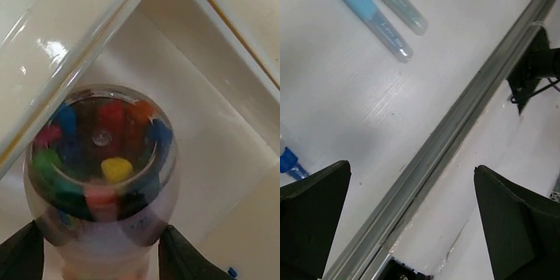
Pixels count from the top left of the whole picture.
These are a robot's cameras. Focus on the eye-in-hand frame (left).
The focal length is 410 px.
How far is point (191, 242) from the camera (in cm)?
25.4
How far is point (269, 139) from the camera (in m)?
0.21
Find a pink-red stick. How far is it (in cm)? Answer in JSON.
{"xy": [102, 202], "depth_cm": 11.3}
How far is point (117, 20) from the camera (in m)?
0.10
